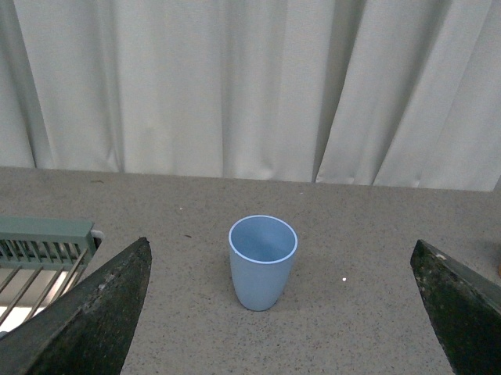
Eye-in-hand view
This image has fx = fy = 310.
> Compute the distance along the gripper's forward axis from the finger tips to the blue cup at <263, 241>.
244 mm
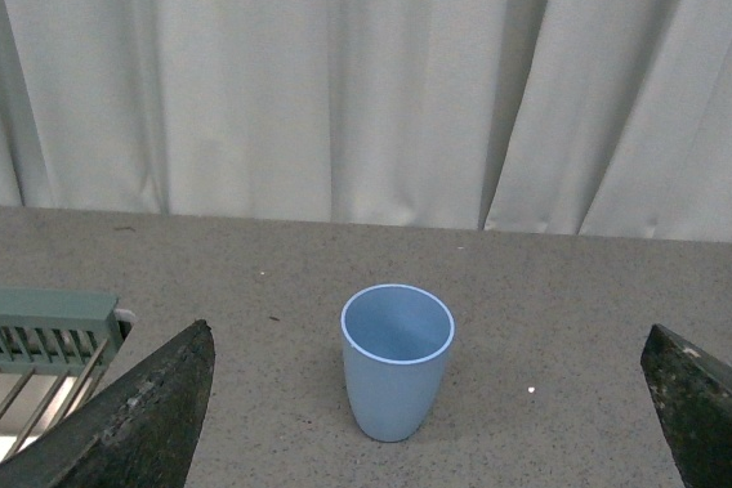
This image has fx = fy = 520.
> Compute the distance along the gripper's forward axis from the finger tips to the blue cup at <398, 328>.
244 mm
